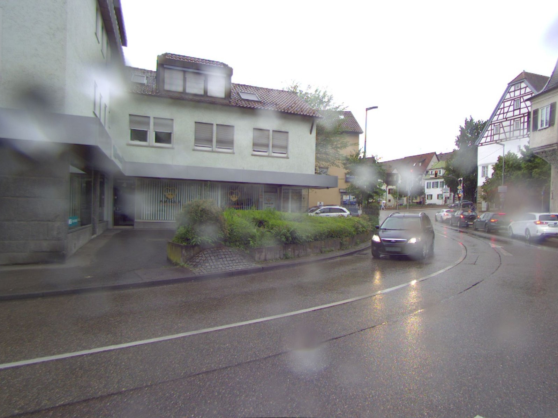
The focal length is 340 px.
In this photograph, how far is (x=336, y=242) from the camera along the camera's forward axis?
1367cm

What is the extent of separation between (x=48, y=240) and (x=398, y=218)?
10370 millimetres

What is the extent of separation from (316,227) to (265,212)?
7.12ft

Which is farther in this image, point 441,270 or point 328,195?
point 328,195

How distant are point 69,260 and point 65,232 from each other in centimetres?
80

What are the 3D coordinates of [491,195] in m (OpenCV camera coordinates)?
(26.61, -1.59, 42.85)

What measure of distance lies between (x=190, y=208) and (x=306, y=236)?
425 cm

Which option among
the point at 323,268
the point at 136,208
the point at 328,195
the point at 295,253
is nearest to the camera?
the point at 295,253

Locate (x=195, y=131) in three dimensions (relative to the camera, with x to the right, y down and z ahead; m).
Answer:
(-4.53, -4.03, 18.74)

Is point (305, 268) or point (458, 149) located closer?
point (305, 268)

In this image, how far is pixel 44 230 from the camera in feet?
28.2

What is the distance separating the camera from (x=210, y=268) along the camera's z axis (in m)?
9.11

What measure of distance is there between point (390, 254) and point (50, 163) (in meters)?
10.4

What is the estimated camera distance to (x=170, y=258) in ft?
31.3

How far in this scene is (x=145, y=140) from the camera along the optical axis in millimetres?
17927

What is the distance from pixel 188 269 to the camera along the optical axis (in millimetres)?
8937

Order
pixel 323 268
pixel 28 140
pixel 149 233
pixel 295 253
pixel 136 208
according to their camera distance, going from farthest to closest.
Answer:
pixel 136 208 → pixel 149 233 → pixel 323 268 → pixel 295 253 → pixel 28 140

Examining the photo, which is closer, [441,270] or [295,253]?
[441,270]

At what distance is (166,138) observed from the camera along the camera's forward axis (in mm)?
21575

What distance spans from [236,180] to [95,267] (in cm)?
1160

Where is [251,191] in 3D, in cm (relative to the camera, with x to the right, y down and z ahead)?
(-191, -116, 2413)

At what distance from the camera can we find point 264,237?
1115 centimetres

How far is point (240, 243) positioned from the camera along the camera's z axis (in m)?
10.3
